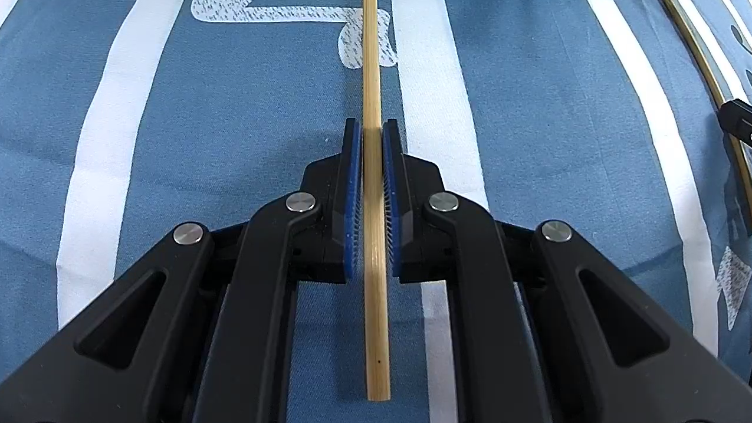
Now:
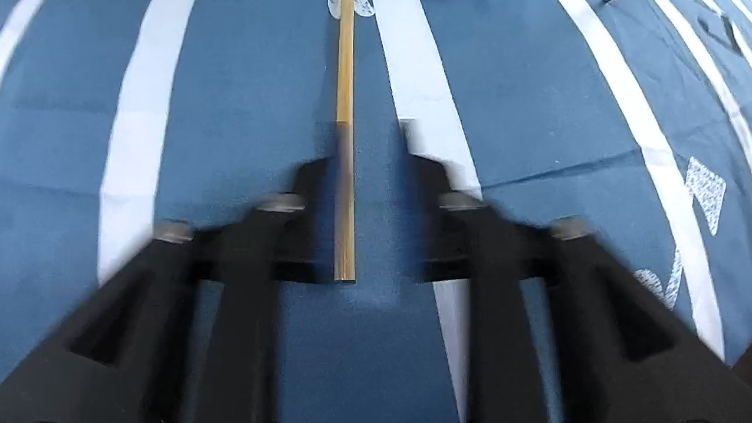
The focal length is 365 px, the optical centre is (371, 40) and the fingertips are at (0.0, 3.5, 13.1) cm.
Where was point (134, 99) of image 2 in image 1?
[95, 148]
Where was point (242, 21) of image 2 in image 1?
[230, 58]
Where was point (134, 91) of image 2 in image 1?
[95, 137]
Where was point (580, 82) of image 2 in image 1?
[625, 140]
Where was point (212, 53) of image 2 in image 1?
[187, 100]
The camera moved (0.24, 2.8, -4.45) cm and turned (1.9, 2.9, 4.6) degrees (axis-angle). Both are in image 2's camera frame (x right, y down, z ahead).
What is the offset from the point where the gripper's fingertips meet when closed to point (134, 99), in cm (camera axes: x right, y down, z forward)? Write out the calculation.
Same point in image 1: (95, 148)
Lens distortion: too large to triangulate
Depth by eye ≈ 14.5 cm
Right of the camera ≈ -11.2 cm
Down from the camera ≈ 2.8 cm
From the fingertips = (right, down, depth) − fingertips = (-11.2, 2.8, 14.5) − (0.0, 3.5, 13.1) = (-11.2, -0.7, 1.4) cm
Between the fingers? no
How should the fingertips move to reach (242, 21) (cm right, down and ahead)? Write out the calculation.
Same point in image 1: (230, 58)
Lens distortion: small
Corrected for the turn = (230, 58) rotated by (-1.9, -2.9, -4.6) degrees = (210, 83)
Disparity in y = 83 − 21 = 62 px
Pixels from centre = 83 − 40 = 43 px
Depth = (focal length × move down − pixels from centre × move ahead) / disparity = (365 × 2.8 − 43 × (-4.45)) / 62 = (1022 − (-191.35)) / 62 = 1213.35 / 62 = 19.6 cm
Right of the camera ≈ -7.2 cm
Down from the camera ≈ -1.1 cm
From the fingertips = (right, down, depth) − fingertips = (-7.2, -1.1, 19.6) − (0.0, 3.5, 13.1) = (-7.2, -4.6, 6.5) cm
Between the fingers? no
